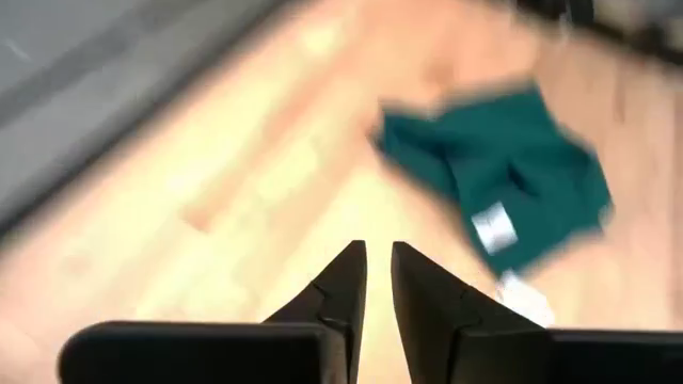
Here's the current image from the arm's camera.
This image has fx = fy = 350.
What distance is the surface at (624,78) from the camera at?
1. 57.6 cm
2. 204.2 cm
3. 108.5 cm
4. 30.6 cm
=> 1
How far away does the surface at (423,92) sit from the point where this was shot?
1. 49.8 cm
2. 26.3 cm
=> 1
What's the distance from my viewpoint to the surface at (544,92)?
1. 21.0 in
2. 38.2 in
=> 1
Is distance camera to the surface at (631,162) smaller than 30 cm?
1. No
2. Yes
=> 1
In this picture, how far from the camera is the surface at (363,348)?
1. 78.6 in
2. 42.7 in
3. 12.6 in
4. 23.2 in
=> 3
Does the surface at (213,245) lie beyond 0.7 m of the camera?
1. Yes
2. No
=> 2
